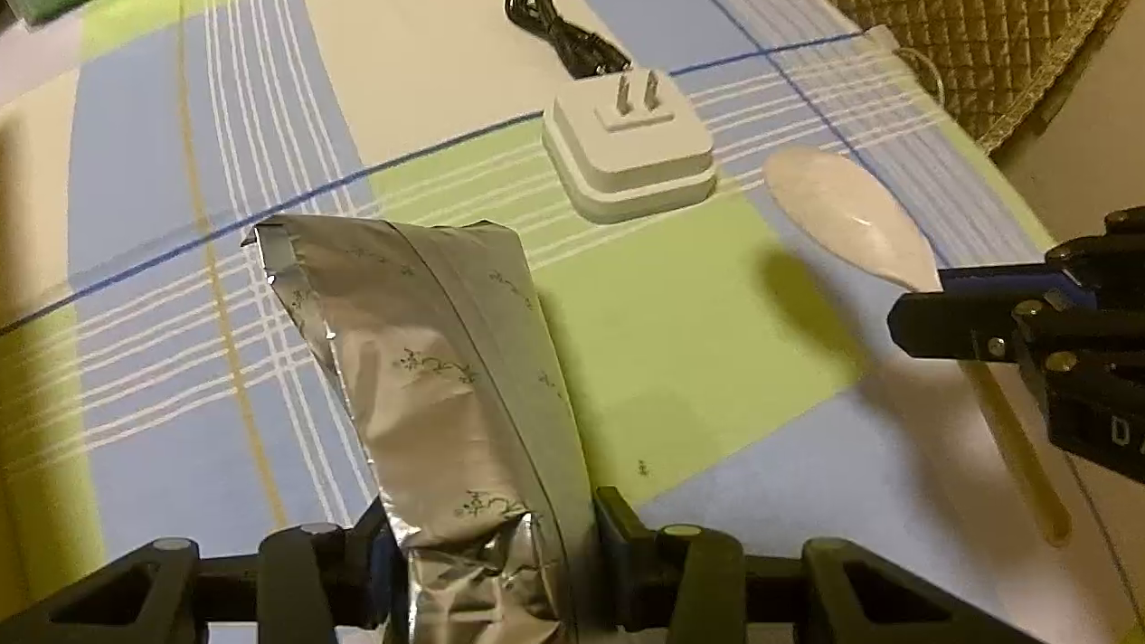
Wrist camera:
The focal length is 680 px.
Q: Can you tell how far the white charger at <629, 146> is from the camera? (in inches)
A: 10.0 in
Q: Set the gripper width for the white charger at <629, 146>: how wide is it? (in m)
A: 0.065 m
